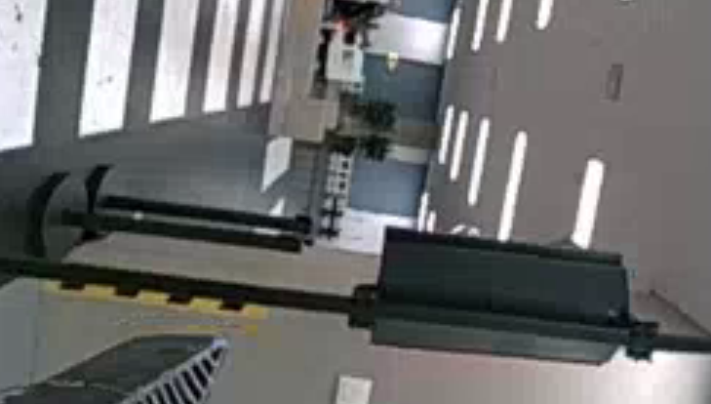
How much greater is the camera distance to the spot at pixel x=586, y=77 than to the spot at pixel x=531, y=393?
roughly 223cm
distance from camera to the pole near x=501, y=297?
roughly 171cm
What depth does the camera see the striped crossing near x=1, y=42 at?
roughly 193cm
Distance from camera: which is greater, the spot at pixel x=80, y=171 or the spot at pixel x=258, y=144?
the spot at pixel x=258, y=144
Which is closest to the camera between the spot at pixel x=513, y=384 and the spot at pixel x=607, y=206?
the spot at pixel x=513, y=384
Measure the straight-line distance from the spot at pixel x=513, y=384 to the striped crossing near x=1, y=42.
roughly 203cm
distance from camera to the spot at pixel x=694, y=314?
roughly 276cm
